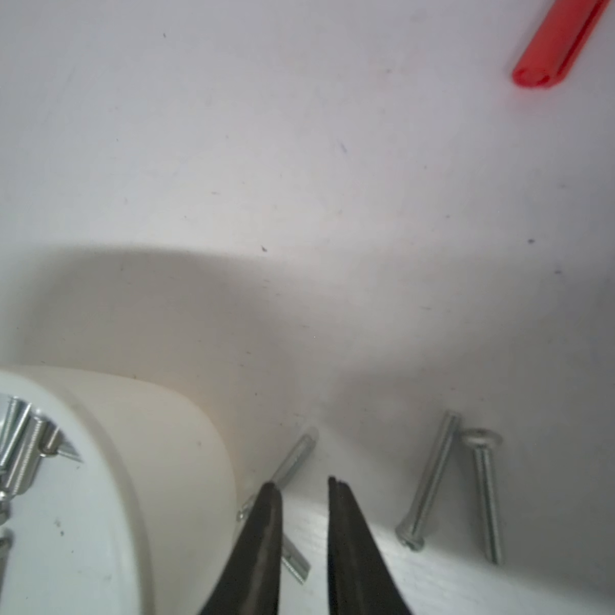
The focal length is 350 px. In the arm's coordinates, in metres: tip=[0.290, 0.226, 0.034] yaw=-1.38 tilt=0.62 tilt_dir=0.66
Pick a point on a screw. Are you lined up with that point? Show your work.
Screw: at (409, 530)
Where the gripper would land, going straight down: (323, 465)
Offset right in the picture: about 0.029 m
Offset up in the picture: about -0.016 m
Picture right, in the arm's axes = (cos(yaw), sin(yaw)) = (cos(-1.38), sin(-1.38)) = (0.190, -0.982)
Picture up, in the arm's axes = (-sin(yaw), cos(yaw)) = (0.982, 0.190)
Move = offset right * picture right + offset up * picture up = 0.029 * (0.190, -0.982) + (-0.016) * (0.982, 0.190) = (-0.010, -0.032) m
Goal = tip + move = (0.290, 0.226) + (-0.010, -0.032) = (0.280, 0.194) m
Length of the move = sqrt((-0.010)^2 + (-0.032)^2) = 0.034 m
Lined up (within 0.02 m)? 0.034 >= 0.02, so no
